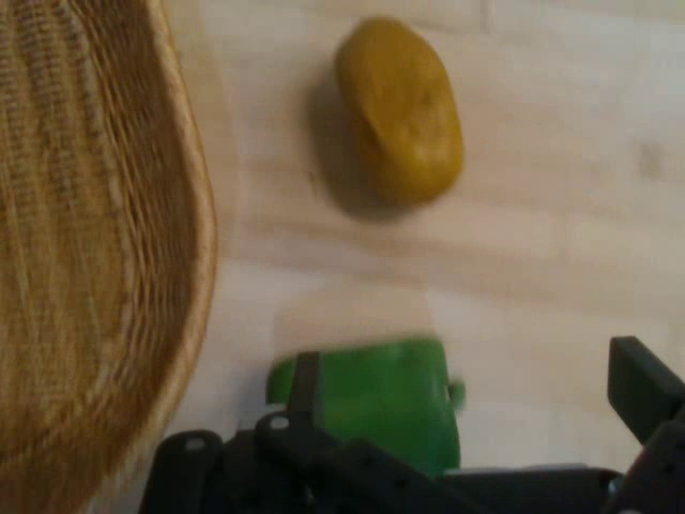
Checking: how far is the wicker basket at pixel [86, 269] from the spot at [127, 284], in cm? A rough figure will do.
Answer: 2 cm
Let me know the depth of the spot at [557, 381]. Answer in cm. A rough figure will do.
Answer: 32 cm
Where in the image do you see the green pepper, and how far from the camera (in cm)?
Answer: [375, 402], 27 cm
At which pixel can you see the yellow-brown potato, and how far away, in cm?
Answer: [400, 107], 29 cm
